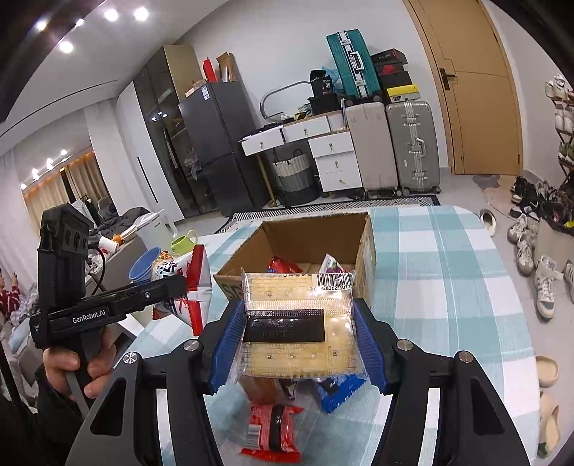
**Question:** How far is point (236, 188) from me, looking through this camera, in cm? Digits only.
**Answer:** 229.3

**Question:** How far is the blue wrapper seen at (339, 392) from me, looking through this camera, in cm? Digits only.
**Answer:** 20.9

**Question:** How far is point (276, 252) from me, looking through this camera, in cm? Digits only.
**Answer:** 45.5

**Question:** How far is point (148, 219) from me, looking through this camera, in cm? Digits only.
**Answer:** 91.0

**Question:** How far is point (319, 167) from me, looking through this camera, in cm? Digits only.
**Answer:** 191.7

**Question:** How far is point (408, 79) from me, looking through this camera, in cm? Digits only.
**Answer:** 123.2

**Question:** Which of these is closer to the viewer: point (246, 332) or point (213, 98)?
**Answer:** point (246, 332)

